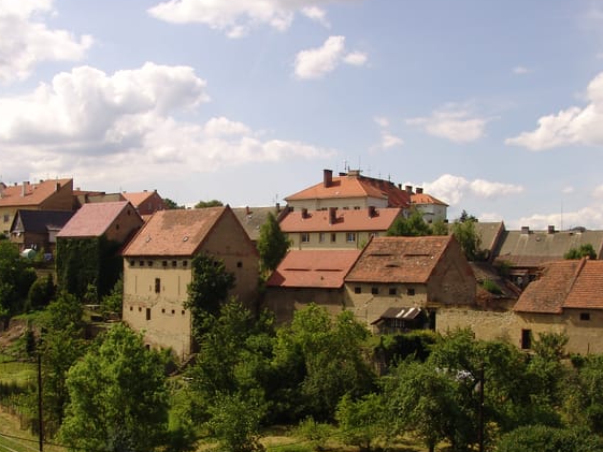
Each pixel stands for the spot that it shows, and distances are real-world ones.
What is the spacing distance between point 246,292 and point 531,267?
31.9m

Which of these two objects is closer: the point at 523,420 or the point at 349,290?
the point at 523,420

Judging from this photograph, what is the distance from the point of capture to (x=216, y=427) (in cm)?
3192

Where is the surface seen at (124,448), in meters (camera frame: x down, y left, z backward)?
(7.83, 6.23, -26.10)

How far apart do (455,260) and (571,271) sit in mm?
7580

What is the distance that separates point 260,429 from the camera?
3784 centimetres

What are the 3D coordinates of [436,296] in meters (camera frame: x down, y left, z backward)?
(4.53, -8.58, -48.93)

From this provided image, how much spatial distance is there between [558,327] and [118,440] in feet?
88.8

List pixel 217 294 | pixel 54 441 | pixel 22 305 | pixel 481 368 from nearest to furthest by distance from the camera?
pixel 481 368 < pixel 54 441 < pixel 217 294 < pixel 22 305

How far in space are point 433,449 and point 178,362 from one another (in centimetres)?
2212

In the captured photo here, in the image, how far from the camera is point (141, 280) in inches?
2264

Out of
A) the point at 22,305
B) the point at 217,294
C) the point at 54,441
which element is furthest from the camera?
the point at 22,305

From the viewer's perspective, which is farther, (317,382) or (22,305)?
(22,305)

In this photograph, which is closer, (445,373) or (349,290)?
(445,373)

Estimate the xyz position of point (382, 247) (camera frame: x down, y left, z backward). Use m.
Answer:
(1.51, -5.59, -53.39)

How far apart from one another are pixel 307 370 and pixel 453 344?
10927 mm

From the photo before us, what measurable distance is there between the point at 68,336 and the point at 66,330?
4.40 metres

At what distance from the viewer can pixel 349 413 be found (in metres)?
37.2

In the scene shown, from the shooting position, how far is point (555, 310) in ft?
144

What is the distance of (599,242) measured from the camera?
76337 millimetres

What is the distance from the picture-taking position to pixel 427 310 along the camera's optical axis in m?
48.1

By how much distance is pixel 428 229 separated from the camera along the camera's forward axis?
6801 cm

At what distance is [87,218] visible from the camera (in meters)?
65.8
